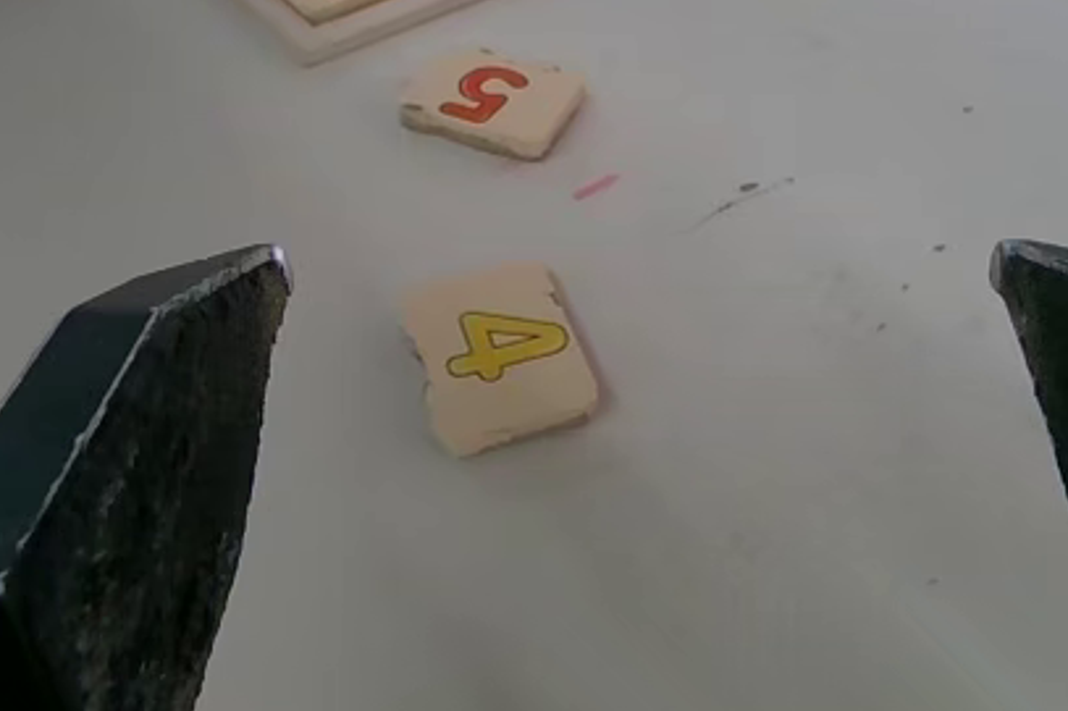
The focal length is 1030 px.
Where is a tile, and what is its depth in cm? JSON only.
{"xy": [510, 376], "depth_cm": 16.8}
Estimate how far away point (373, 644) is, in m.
0.138
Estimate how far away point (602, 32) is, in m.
0.252
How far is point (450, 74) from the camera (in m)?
0.229
